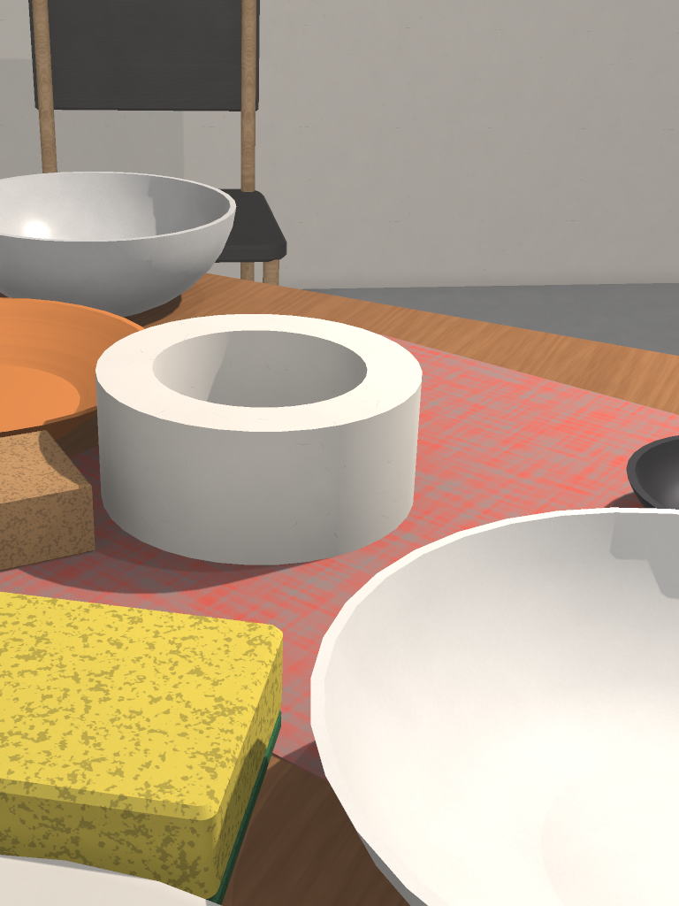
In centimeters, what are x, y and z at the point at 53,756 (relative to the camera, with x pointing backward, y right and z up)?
(-27.2, -6.2, -6.6)

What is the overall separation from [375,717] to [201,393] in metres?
0.215

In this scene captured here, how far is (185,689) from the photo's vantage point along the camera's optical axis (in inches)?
11.66

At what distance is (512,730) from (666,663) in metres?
0.052

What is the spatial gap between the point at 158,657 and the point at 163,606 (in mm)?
81

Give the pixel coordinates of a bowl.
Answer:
[109, 215]

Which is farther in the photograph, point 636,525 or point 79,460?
point 79,460

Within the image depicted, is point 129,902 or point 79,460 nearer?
point 129,902

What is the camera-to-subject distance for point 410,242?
3430 mm

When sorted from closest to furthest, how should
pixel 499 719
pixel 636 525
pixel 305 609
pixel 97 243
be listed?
pixel 499 719 → pixel 636 525 → pixel 305 609 → pixel 97 243

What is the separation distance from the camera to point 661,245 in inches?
140.22

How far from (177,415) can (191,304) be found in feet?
0.869

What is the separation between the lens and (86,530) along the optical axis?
1.352ft

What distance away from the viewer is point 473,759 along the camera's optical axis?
0.310m

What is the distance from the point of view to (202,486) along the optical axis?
403 millimetres

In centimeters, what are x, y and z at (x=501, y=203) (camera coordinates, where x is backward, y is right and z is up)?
(-342.7, 44.3, 68.2)

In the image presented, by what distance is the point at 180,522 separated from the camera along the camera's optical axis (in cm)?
41.2

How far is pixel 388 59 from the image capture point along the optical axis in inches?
126.52
